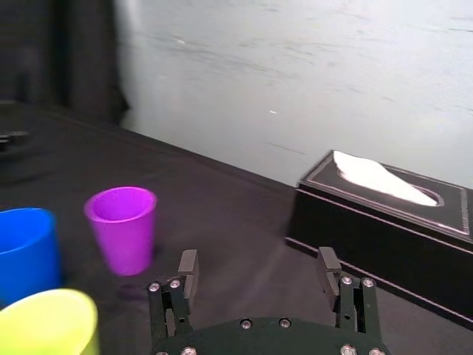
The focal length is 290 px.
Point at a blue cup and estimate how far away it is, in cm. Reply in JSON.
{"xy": [30, 268], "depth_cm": 24.5}
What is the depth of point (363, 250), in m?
0.320
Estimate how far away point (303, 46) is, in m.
0.658
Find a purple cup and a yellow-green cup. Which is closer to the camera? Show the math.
Purple cup: at (119, 212), depth ≈ 32.6 cm
Yellow-green cup: at (53, 322), depth ≈ 20.0 cm
Compare the depths: 20.0 < 32.6
Closer: yellow-green cup
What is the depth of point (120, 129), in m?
0.690
